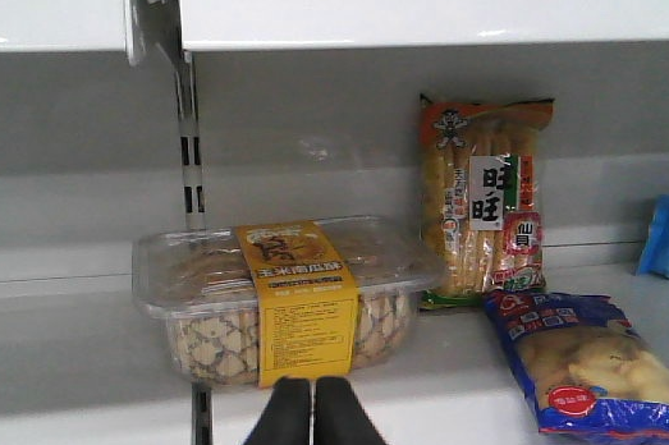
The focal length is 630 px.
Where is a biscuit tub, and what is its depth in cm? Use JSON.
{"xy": [192, 276], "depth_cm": 48.7}
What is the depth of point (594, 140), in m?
0.681
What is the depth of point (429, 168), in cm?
61.8
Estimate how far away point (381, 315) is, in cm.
49.1
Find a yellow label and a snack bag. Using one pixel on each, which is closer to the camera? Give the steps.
Yellow label: at (306, 285), depth: about 46.4 cm
Snack bag: at (480, 216), depth: about 60.5 cm
Depths: 46.4 < 60.5
Closer to the camera: yellow label
